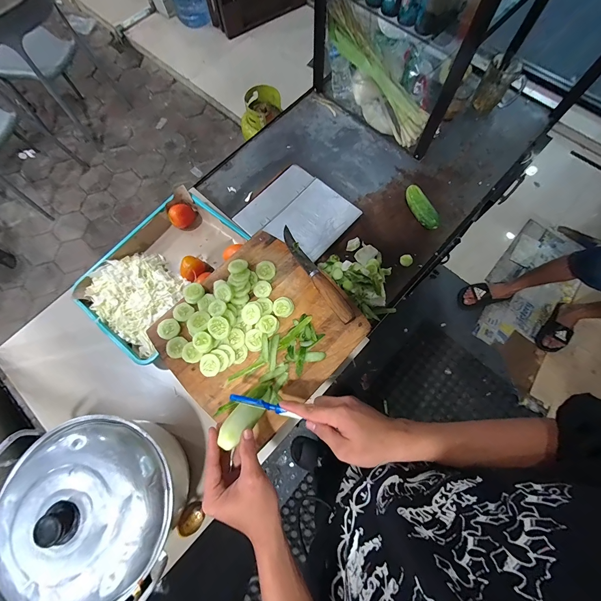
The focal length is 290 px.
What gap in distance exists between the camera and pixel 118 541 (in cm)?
38.3

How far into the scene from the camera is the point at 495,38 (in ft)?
2.564

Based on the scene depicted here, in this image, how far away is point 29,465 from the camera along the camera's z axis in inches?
17.29

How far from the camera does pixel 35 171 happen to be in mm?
1953

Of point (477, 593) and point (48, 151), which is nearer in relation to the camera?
point (477, 593)

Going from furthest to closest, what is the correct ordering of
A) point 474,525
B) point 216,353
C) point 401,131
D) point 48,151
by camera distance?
point 48,151, point 401,131, point 216,353, point 474,525

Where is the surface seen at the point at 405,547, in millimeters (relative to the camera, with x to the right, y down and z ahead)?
(95, 224, 266)

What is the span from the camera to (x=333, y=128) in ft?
2.720

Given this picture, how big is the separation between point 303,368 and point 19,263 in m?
2.162

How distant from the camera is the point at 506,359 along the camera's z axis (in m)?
1.445

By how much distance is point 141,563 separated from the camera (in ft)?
1.309

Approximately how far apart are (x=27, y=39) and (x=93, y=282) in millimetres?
1812

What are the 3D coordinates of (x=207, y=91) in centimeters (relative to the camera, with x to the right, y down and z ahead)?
(-64.7, -144.7, 204.0)

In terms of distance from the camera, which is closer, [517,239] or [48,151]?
[517,239]

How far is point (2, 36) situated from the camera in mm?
1431

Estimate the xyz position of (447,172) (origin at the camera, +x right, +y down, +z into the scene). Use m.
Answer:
(0.390, -0.339, 0.781)

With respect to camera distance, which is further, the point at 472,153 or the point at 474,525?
the point at 472,153

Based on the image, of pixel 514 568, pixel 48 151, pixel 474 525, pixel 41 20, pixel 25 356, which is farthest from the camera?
pixel 48 151

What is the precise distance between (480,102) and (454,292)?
89.9 cm

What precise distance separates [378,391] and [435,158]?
3.386 feet

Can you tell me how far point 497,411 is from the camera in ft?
4.520

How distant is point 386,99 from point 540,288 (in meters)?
1.463

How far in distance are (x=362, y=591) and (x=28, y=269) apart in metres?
2.309
